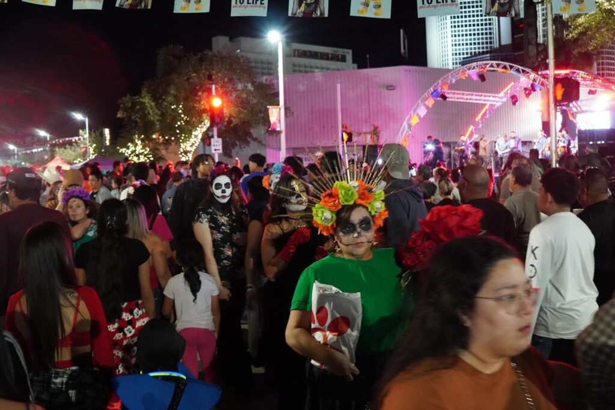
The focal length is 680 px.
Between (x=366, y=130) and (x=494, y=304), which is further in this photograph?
(x=366, y=130)

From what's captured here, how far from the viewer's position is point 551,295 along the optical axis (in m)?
4.74

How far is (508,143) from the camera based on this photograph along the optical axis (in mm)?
27266

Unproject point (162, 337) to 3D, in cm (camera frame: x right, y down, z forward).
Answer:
(-72, 66, 340)

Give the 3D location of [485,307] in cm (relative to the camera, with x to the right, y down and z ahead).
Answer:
(55, 32, 212)

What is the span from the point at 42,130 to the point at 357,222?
93.0 ft

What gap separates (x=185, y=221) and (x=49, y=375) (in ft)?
16.9

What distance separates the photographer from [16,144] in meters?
29.2

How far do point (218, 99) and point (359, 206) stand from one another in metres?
16.4

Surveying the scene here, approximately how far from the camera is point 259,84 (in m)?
43.6

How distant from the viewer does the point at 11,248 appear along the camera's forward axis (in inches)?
233

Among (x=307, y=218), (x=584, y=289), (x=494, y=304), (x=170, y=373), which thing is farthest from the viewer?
(x=307, y=218)

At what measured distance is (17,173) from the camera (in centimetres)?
647

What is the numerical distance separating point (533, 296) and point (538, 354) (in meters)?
0.50

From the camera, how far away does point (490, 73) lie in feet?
147

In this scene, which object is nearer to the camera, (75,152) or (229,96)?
(229,96)

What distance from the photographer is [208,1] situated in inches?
428

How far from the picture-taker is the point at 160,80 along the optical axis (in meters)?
43.3

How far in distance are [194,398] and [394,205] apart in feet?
10.6

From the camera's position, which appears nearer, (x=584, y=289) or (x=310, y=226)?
(x=584, y=289)

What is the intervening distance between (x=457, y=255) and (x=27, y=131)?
2797 cm

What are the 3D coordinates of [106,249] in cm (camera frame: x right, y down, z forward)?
(-157, 35, 534)

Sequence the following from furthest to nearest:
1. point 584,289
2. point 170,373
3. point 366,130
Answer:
1. point 366,130
2. point 584,289
3. point 170,373
